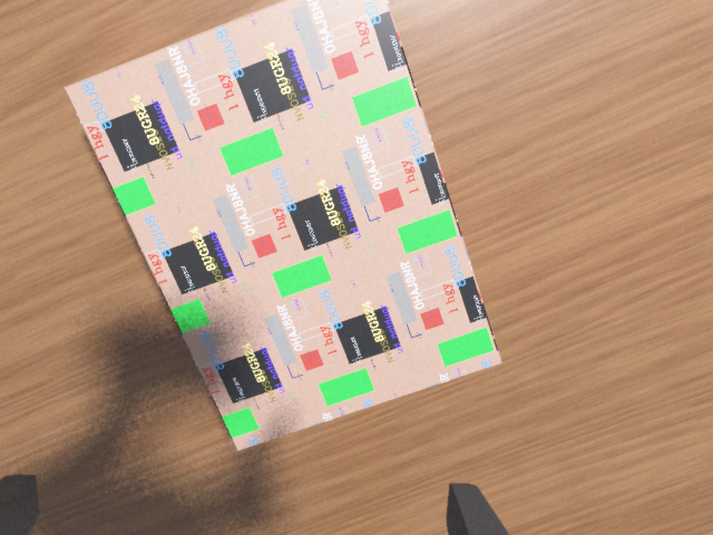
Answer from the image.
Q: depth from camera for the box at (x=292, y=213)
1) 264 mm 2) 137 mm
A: 1
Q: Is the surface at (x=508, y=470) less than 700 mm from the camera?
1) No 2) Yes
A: 2
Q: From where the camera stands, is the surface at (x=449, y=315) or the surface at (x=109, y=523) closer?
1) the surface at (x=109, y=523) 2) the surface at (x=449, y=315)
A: 2
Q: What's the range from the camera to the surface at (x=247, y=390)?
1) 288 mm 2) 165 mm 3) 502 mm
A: 1
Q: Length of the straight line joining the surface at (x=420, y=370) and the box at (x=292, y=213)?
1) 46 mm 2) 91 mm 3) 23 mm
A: 2
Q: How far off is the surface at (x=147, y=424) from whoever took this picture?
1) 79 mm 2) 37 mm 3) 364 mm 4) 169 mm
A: 3
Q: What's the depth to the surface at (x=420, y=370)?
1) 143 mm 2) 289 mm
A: 2
